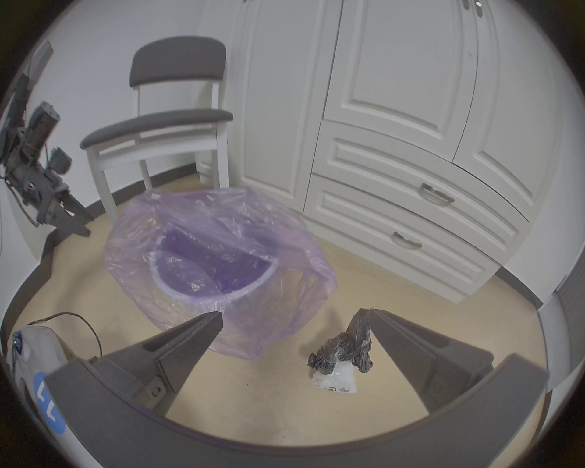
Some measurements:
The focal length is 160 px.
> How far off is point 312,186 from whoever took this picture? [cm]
56.5
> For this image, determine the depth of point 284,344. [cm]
34.1
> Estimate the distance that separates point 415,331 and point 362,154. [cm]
48.1
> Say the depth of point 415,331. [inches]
2.1
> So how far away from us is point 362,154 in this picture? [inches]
16.3
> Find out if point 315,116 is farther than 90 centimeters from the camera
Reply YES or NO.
NO
